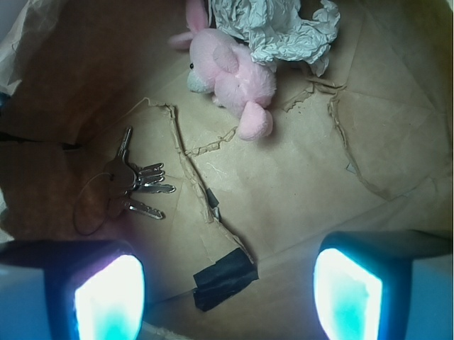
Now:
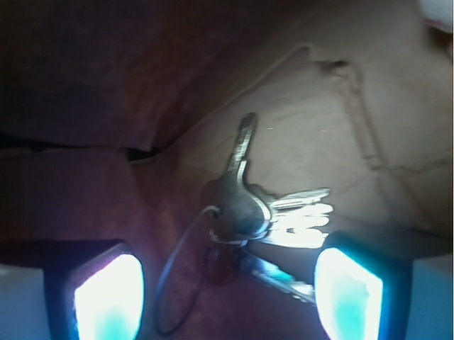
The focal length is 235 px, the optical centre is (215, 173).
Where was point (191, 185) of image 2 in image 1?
[100, 164]
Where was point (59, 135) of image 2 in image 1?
[28, 134]
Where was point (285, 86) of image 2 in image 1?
[145, 114]
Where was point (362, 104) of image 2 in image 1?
[176, 124]
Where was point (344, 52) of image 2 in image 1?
[170, 100]
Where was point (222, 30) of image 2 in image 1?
[114, 83]
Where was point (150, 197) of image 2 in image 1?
[75, 171]
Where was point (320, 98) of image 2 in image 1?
[160, 121]
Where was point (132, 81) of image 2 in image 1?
[65, 109]
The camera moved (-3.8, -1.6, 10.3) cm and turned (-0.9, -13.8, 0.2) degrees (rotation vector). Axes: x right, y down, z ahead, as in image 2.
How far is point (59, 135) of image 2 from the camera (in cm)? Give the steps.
Same point in image 1: (28, 134)
Lens distortion: too large to triangulate
Depth ≈ 7.4 cm
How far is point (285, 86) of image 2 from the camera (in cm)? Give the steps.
Same point in image 1: (145, 114)
Lens distortion: small
Corrected for the turn = (145, 114) rotated by (0.9, 13.8, -0.2) degrees = (203, 113)
Shift in x = 203 - 285 = -82 px
Pixels from centre = 203 - 215 = -12 px
Depth = (focal length × move right - pixels from centre × move ahead) / shift = (235 × (-3.8) - (-12) × 10.3) / (-82) = (-893 - (-123.6)) / (-82) = -769.4 / (-82) = 9.4 cm
